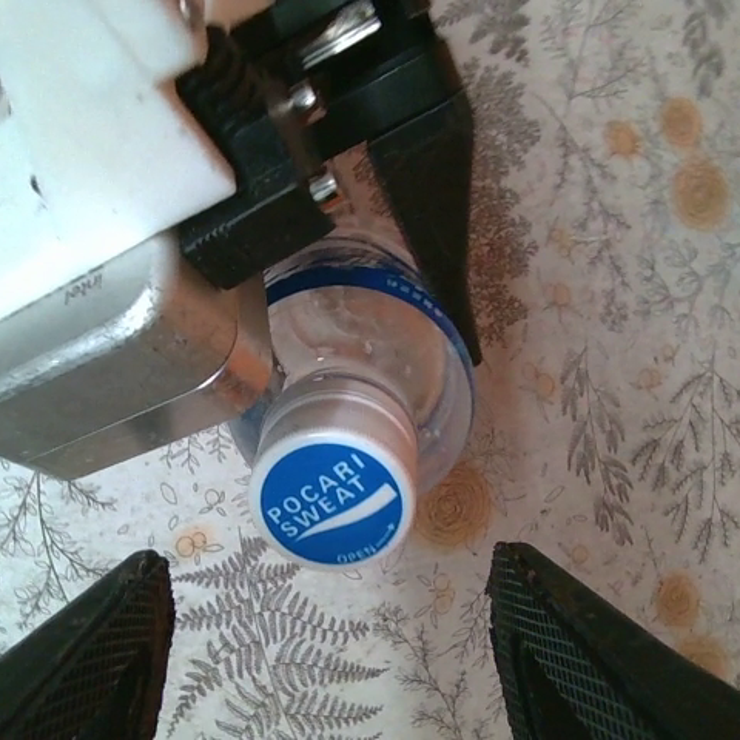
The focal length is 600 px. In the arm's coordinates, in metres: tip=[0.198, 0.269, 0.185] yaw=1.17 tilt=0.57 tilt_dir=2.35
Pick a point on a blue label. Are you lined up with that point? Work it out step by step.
Blue label: at (333, 504)
Spot straight below the gripper: (318, 561)
Gap right in the image: about 0.001 m
Gap up in the image: about 0.010 m
Image right, in the arm's axes = (cos(yaw), sin(yaw)) = (cos(1.17), sin(1.17)) = (0.390, 0.921)
Image up, in the arm's axes = (-sin(yaw), cos(yaw)) = (-0.921, 0.390)
Move = gap right * image right + gap up * image up = 0.001 * (0.390, 0.921) + 0.010 * (-0.921, 0.390) = (-0.009, 0.005) m
New position = tip + move = (0.198, 0.269) + (-0.009, 0.005) = (0.189, 0.274) m
Distance to move = sqrt((-0.009)^2 + 0.005^2) = 0.010 m
Lined up (within 0.02 m)? 0.010 < 0.02, so yes
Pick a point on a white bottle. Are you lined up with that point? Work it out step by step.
White bottle: at (359, 424)
Spot straight below the gripper: (318, 561)
Gap right in the image: about 0.006 m
Gap up in the image: about 0.024 m
Image right, in the arm's axes = (cos(yaw), sin(yaw)) = (cos(1.17), sin(1.17)) = (0.390, 0.921)
Image up, in the arm's axes = (-sin(yaw), cos(yaw)) = (-0.921, 0.390)
Move = gap right * image right + gap up * image up = 0.006 * (0.390, 0.921) + 0.024 * (-0.921, 0.390) = (-0.020, 0.015) m
New position = tip + move = (0.198, 0.269) + (-0.020, 0.015) = (0.178, 0.284) m
Distance to move = sqrt((-0.020)^2 + 0.015^2) = 0.025 m
Lined up (within 0.02 m)? 0.025 >= 0.02, so no
